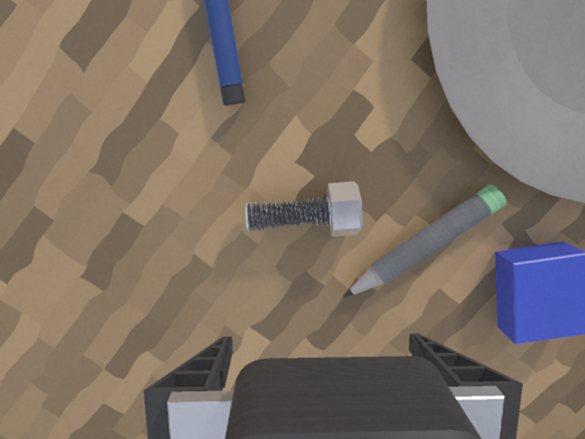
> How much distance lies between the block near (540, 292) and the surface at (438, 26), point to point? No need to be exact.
184 millimetres
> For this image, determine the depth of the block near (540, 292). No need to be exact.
282 millimetres
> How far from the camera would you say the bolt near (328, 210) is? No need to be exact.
269 millimetres
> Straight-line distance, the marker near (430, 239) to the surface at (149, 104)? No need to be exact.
206 millimetres
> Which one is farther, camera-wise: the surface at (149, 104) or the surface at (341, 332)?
the surface at (341, 332)
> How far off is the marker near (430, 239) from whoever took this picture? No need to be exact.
282 millimetres
